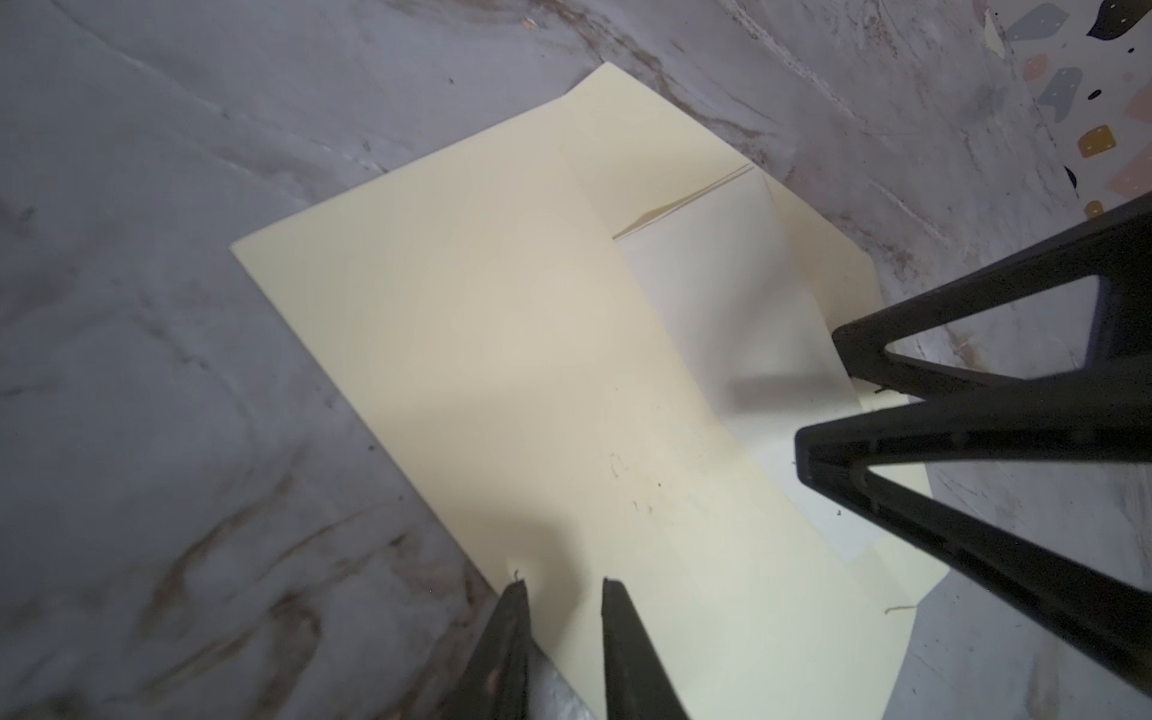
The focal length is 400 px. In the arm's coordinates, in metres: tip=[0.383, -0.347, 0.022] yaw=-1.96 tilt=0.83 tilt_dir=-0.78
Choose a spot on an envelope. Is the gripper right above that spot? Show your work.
Envelope: at (585, 406)
Spot straight below the gripper: (550, 604)
Offset right in the picture: about 0.009 m
Offset up in the picture: about 0.048 m
Picture right, in the arm's axes = (cos(yaw), sin(yaw)) = (cos(-1.96), sin(-1.96)) = (-0.379, -0.925)
Picture up, in the arm's axes = (-sin(yaw), cos(yaw)) = (0.925, -0.379)
Move = offset right * picture right + offset up * picture up = 0.009 * (-0.379, -0.925) + 0.048 * (0.925, -0.379) = (0.041, -0.027) m
Target = tip + move = (0.383, -0.347) + (0.041, -0.027) = (0.424, -0.374) m
Distance to move = sqrt(0.041^2 + (-0.027)^2) = 0.049 m
Lined up (within 0.02 m)? 0.049 >= 0.02, so no
